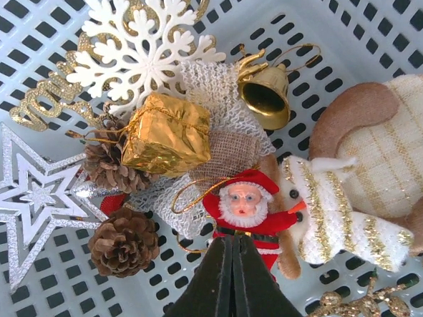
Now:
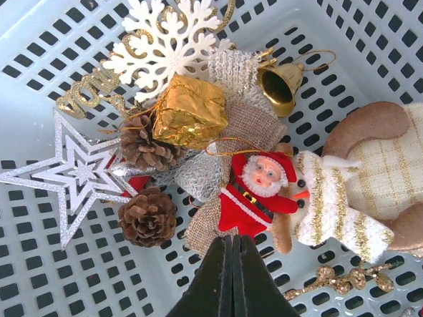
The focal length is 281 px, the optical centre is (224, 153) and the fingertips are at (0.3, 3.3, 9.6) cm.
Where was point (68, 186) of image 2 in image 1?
[20, 214]
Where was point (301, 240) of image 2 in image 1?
[309, 260]
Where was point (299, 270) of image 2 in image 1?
[299, 292]
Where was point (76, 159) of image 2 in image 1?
[30, 182]
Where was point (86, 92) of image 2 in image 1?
[45, 100]
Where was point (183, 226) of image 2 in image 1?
[167, 246]
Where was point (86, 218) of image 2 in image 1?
[51, 246]
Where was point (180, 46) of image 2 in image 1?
[153, 49]
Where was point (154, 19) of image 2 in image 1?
[119, 20]
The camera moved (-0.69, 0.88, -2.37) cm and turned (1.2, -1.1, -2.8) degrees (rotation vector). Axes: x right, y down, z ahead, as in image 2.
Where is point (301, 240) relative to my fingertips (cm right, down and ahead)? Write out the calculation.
In image 1: (309, 260)
Lens distortion: small
With the camera's turn undone = (309, 260) rotated by (-1.2, 1.1, 2.8) degrees = (310, 272)
Disparity in y = 272 - 240 = 32 px
Pixels from centre = 272 - 153 = 119 px
Depth = (focal length * move down - pixels from centre * move ahead) / disparity = (281 * 0.88 - 119 * (-2.37)) / 32 = (247.28 - (-282.03)) / 32 = 529.31 / 32 = 16.5 cm
Right of the camera = (x - centre x) * depth / focal length = (301 - 224) * 16.5 / 281 = 4.5 cm
Down from the camera = (y - centre y) * depth / focal length = (240 - 153) * 16.5 / 281 = 5.1 cm
Offset = (right, down, depth) - fingertips = (4.5, 5.1, 16.5) - (0.3, 3.3, 9.6) = (4.2, 1.8, 6.9) cm
Between the fingers? no
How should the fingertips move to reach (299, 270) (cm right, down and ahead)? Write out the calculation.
In image 1: (299, 292)
Lens distortion: small
With the camera's turn undone = (299, 292) rotated by (-1.2, 1.1, 2.8) degrees = (299, 304)
Disparity in y = 304 - 270 = 34 px
Pixels from centre = 304 - 153 = 151 px
Depth = (focal length * move down - pixels from centre * move ahead) / disparity = (281 * 0.88 - 151 * (-2.37)) / 34 = (247.28 - (-357.87)) / 34 = 605.15 / 34 = 17.8 cm
Right of the camera = (x - centre x) * depth / focal length = (299 - 224) * 17.8 / 281 = 4.8 cm
Down from the camera = (y - centre y) * depth / focal length = (270 - 153) * 17.8 / 281 = 7.4 cm
Offset = (right, down, depth) - fingertips = (4.8, 7.4, 17.8) - (0.3, 3.3, 9.6) = (4.5, 4.1, 8.2) cm
Between the fingers? no
